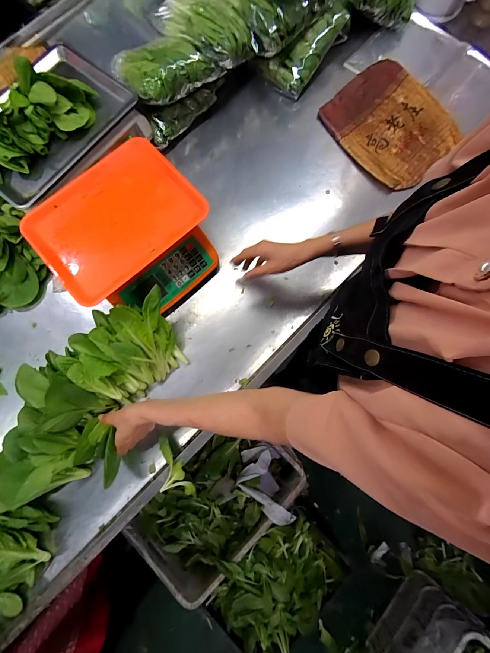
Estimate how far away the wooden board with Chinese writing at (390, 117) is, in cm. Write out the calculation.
Opposite edges: (346, 84), (430, 167)
Actual size ≈ 28.3 cm
Size in pixels = √((430 - 346)² + (167 - 84)²) = 118 px
Focal length ≈ 270 px
Depth = focal length · actual size / size in pixels = 270 · 28.3 / 118 = 64.8 cm
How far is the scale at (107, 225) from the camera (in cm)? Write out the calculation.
Opposite edges: (64, 288), (193, 185)
Actual size ≈ 34.5 cm
Size in pixels = √((193 - 64)² + (288 - 185)²) = 165 px
Depth = focal length · actual size / size in pixels = 270 · 34.5 / 165 = 56.5 cm
